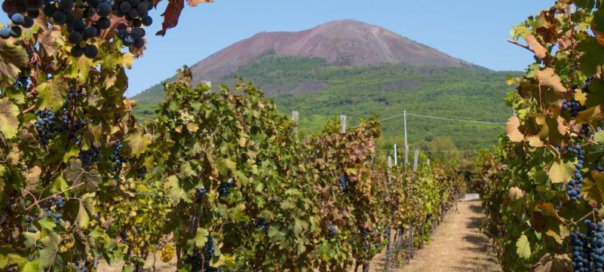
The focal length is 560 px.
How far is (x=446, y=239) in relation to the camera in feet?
70.7

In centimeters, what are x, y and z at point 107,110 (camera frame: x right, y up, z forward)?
(-108, 14, 309)

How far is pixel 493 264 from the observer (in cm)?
1608

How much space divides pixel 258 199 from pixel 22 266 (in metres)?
4.30

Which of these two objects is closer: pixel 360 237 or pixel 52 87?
pixel 52 87

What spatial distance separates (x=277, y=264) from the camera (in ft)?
23.4

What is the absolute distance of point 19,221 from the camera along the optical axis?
2.79 m

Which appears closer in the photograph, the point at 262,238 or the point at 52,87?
the point at 52,87

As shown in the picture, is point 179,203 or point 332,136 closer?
point 179,203

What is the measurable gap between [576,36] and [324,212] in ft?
17.0

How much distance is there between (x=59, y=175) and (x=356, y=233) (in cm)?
734

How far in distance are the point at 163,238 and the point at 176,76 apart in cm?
823

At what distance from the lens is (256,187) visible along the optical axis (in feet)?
22.2

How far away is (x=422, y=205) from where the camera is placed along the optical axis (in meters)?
17.6

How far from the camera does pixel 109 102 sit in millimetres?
3091

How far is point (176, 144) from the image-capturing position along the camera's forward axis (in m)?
5.32

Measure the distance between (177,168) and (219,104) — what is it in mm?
810

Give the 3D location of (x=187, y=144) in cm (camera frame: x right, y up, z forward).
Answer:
(-110, -8, 536)

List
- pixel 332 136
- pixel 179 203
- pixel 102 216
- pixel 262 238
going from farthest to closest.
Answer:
pixel 332 136, pixel 102 216, pixel 262 238, pixel 179 203

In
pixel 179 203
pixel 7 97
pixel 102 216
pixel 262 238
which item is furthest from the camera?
pixel 102 216

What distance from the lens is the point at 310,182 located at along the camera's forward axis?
26.3ft

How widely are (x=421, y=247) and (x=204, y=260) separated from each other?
1482cm

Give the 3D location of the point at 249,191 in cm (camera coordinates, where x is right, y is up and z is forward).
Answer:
(-66, -68, 696)
